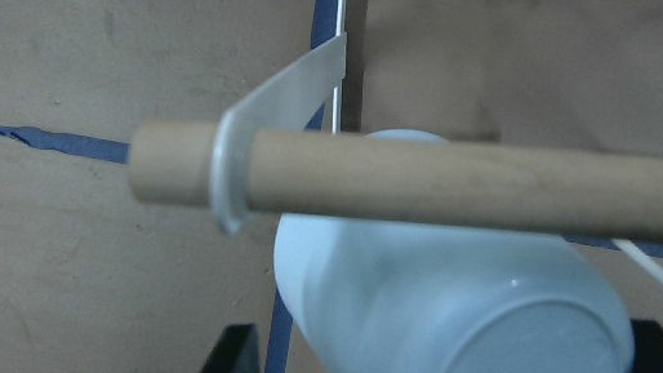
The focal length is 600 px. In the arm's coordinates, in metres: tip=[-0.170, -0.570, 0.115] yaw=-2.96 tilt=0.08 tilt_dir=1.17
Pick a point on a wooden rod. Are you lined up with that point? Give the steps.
Wooden rod: pixel (481, 185)
Where the gripper would land: (431, 209)
Error right in the image ≈ 0.005 m
Error up in the image ≈ 0.060 m
Image right, in the arm's axes = (cos(yaw), sin(yaw)) = (cos(-2.96), sin(-2.96)) = (-0.984, -0.181)
Image up, in the arm's axes = (-sin(yaw), cos(yaw)) = (0.181, -0.984)
Move = error right × image right + error up × image up = 0.005 × (-0.984, -0.181) + 0.060 × (0.181, -0.984) = (0.006, -0.060) m
New position = tip + move = (-0.170, -0.570) + (0.006, -0.060) = (-0.164, -0.630) m
Distance to move = √(0.006² + (-0.060)²) = 0.060 m
Lined up (within 0.02 m)? 0.060 ≥ 0.02, so no
